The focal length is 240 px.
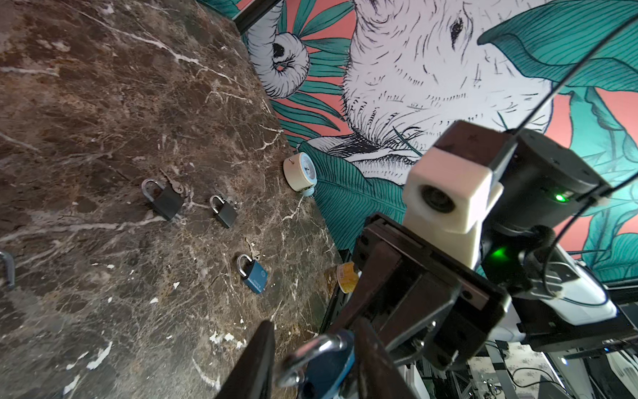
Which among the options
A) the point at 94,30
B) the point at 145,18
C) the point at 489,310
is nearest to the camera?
the point at 489,310

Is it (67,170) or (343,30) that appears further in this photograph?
(343,30)

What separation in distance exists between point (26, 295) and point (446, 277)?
1.003ft

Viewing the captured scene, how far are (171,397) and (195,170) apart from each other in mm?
260

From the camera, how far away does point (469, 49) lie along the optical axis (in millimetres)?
569

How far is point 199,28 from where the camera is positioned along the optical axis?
1.590 feet

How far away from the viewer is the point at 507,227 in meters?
0.195

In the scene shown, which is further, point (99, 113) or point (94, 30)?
point (94, 30)

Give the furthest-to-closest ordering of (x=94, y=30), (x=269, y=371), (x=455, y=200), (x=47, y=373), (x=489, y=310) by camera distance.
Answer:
(x=94, y=30) → (x=47, y=373) → (x=489, y=310) → (x=455, y=200) → (x=269, y=371)

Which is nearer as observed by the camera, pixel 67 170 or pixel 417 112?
pixel 67 170

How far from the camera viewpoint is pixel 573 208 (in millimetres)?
179

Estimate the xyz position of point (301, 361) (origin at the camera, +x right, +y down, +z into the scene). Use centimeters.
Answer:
(-0.8, 6.3, 10.4)

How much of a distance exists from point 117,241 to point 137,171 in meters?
0.082

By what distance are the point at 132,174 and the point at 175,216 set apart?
2.64 inches

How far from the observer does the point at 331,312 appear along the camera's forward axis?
0.577m

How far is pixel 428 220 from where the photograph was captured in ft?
0.447

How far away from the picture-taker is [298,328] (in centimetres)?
45.9

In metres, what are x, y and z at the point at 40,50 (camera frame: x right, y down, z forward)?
(-0.286, -0.142, 0.234)

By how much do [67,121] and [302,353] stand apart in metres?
0.314

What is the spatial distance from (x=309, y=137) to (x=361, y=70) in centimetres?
22.5

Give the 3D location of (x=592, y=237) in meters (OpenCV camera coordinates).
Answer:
(0.666, 0.087, 0.620)

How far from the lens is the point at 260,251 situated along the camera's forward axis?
0.432 m

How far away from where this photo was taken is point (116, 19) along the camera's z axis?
321 millimetres
